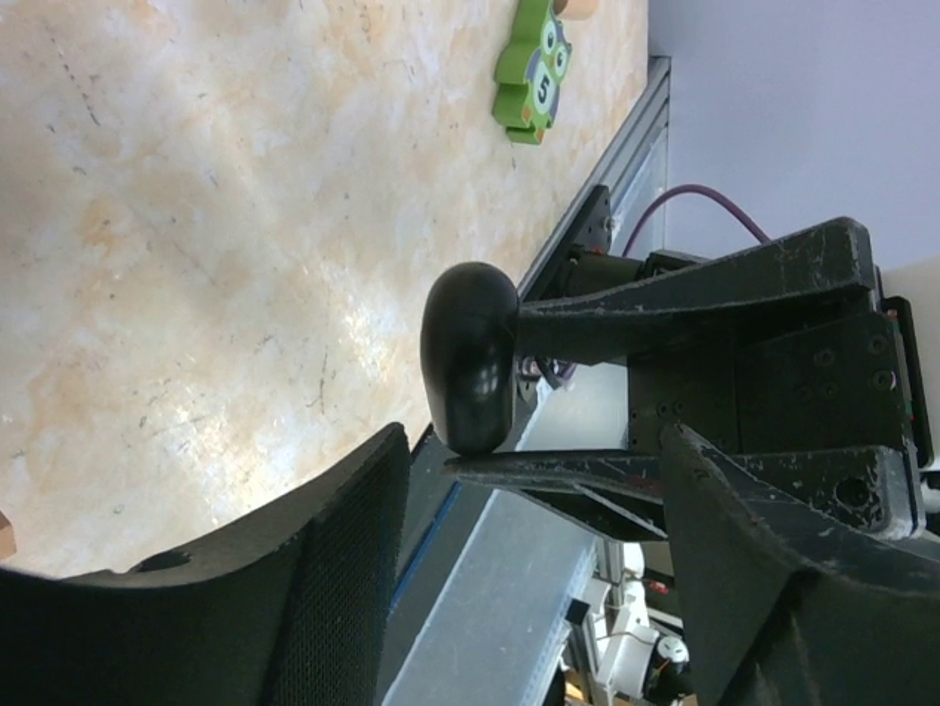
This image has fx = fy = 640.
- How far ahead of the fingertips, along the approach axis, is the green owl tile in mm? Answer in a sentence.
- The remaining forward travel before the fingers are even with the green owl tile is 271 mm.
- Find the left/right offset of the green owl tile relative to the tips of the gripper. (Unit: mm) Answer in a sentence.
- For the fingers to line up with the green owl tile, the hand should shift 3 mm left.
